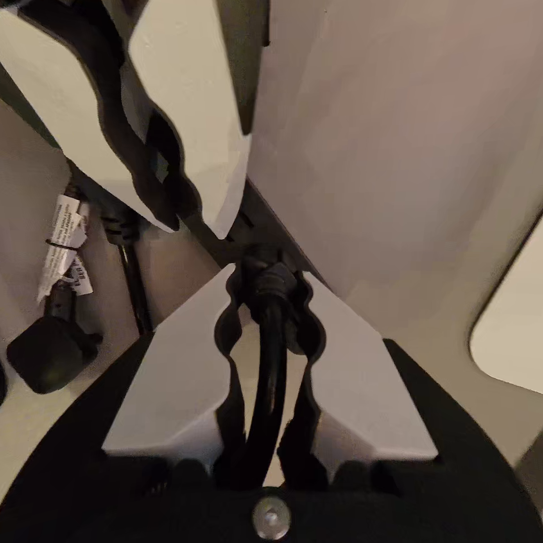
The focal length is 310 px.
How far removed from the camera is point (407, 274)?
0.616 feet

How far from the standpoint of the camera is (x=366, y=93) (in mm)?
168

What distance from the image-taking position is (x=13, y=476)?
0.229 metres

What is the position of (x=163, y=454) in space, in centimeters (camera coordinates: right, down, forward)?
(-2.2, 3.7, 5.9)

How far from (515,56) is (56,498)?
23.6 centimetres

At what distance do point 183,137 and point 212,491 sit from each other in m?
0.107

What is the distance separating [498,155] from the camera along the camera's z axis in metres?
0.172

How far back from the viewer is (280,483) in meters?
0.225

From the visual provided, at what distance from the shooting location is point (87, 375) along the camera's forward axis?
0.209 meters

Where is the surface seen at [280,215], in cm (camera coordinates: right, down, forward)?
(0.5, -3.0, 18.2)

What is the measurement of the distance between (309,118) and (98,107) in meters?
0.101

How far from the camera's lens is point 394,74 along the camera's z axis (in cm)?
16.6

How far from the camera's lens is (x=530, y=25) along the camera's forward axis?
0.159 meters

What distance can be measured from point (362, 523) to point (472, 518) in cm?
2.0

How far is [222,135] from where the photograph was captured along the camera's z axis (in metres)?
0.114

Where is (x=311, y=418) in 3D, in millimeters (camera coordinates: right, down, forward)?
(9, 34, 69)
